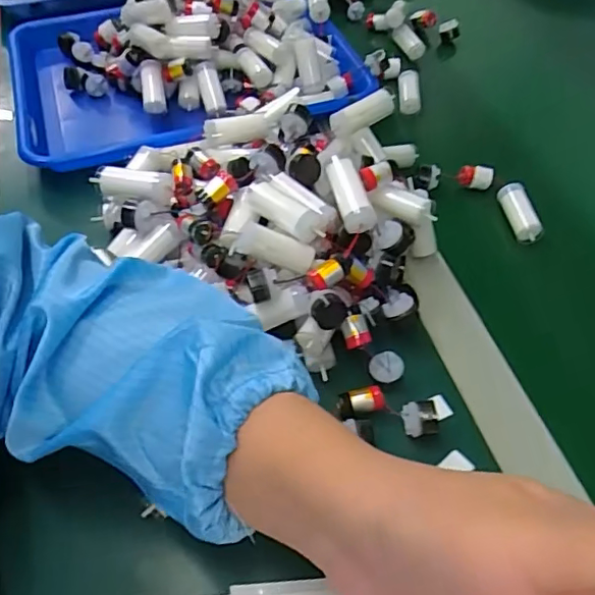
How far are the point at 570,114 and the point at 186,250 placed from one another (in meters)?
0.825

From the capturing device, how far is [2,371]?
28.6cm

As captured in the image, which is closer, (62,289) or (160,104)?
(62,289)

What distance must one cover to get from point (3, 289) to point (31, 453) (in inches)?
3.52

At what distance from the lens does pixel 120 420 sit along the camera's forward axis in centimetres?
26.7

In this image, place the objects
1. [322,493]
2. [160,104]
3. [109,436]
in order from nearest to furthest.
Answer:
[322,493] < [109,436] < [160,104]

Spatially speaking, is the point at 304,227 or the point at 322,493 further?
the point at 304,227

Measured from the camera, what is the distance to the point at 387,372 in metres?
0.370

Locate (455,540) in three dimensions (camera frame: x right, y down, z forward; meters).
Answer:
(0.051, 0.078, 0.185)

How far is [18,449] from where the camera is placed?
0.299 meters

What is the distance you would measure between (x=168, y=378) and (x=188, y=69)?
1.270ft

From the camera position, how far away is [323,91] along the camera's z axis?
560 mm

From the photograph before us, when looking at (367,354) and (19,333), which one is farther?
(367,354)

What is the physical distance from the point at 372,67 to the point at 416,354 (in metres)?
0.329

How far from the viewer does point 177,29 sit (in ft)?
1.756

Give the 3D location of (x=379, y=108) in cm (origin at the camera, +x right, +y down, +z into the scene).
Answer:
(6.3, -14.5, 44.2)

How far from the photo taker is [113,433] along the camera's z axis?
26.8cm

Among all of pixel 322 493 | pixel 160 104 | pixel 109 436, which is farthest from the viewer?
pixel 160 104

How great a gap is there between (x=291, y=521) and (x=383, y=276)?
0.200m

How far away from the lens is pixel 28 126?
518mm

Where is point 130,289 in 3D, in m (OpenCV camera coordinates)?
(-0.090, -0.004, 0.309)

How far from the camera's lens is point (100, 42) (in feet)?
1.939

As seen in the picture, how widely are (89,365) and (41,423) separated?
3.9cm
